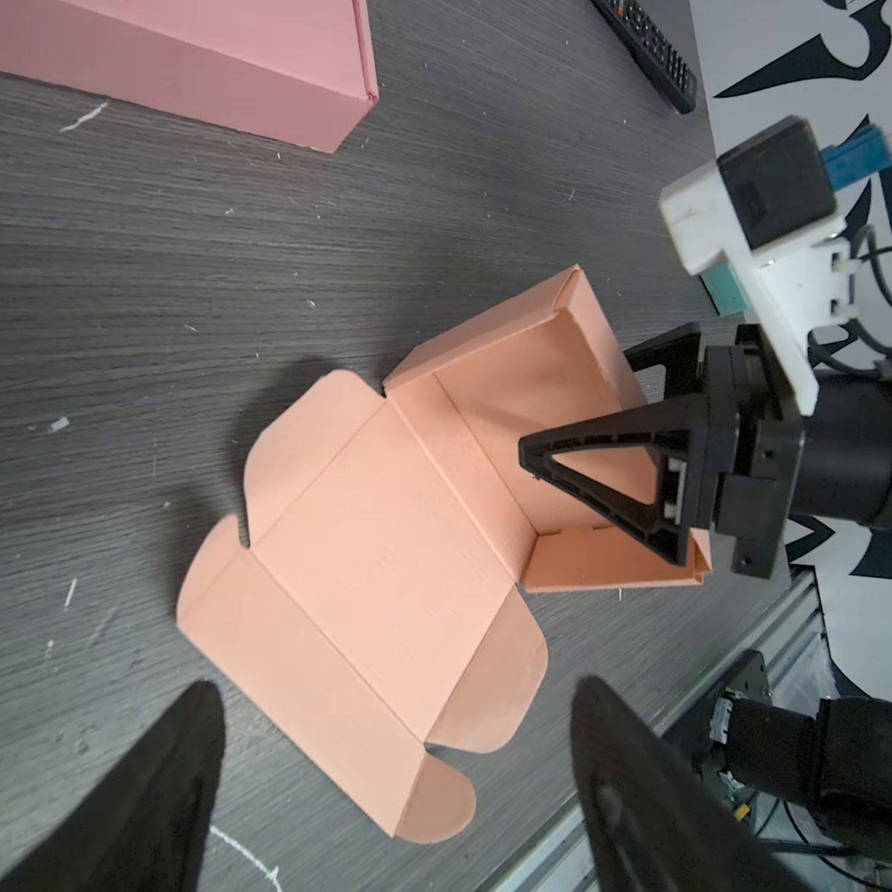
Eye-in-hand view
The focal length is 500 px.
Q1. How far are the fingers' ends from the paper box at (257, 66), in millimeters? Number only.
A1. 225

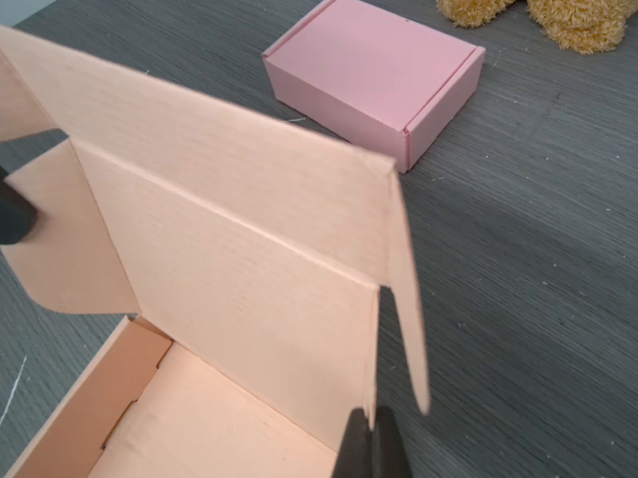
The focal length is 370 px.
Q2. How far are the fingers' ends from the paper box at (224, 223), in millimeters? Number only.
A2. 74

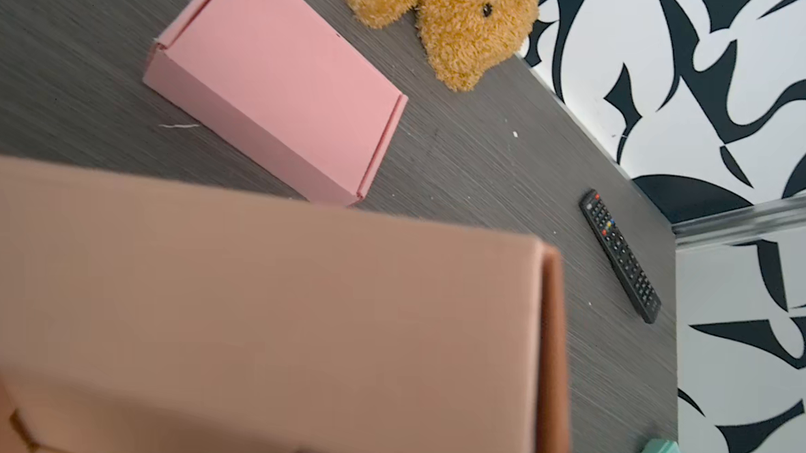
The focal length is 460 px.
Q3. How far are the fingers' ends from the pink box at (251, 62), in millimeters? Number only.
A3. 267

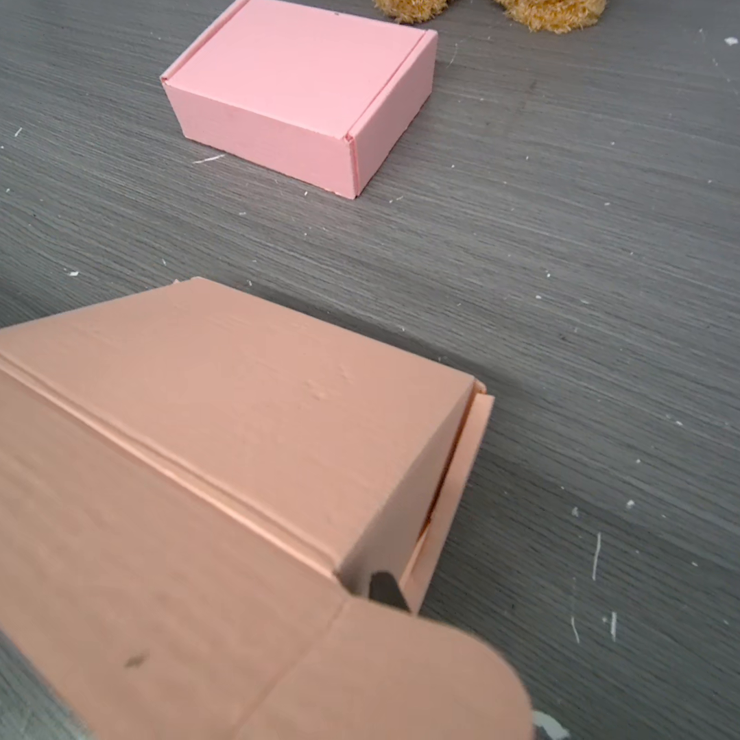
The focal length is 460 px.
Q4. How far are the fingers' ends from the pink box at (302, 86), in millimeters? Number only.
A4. 270

